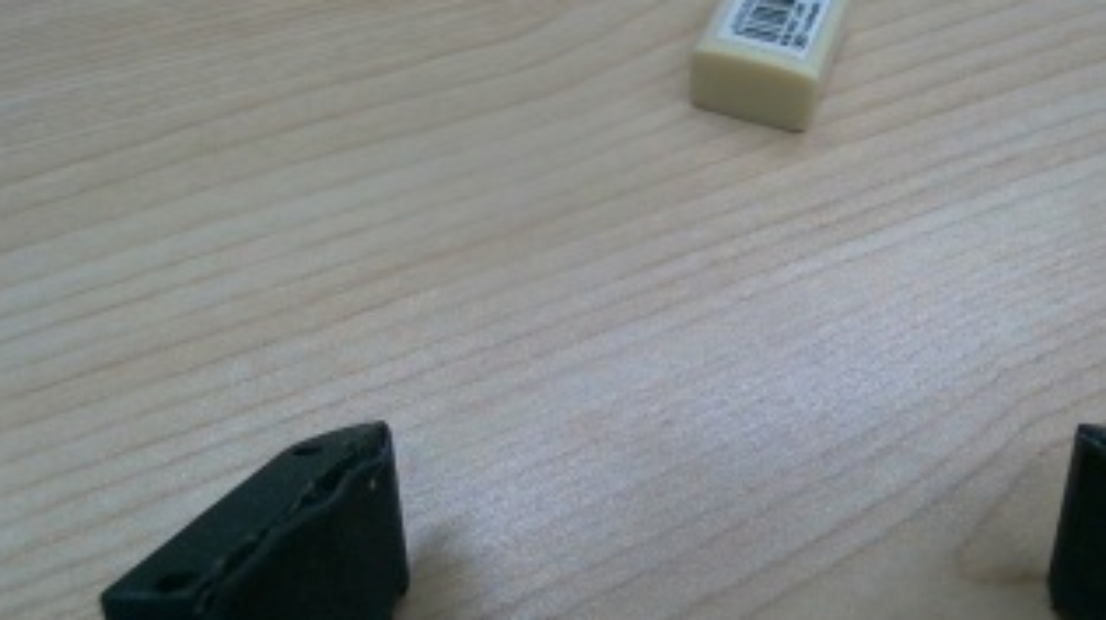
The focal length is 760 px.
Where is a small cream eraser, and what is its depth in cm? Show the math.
Location: (771, 40)
Endpoints: (705, 36), (827, 66)
Apparent span = √((827 - 705)² + (66 - 36)²) = 126 px
True span ≈ 2.2 cm
Depth = focal length · true span / apparent span = 760 · 2.2 / 126 = 13.3 cm
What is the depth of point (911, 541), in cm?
10.4
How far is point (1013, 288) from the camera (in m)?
0.124
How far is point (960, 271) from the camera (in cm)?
12.5
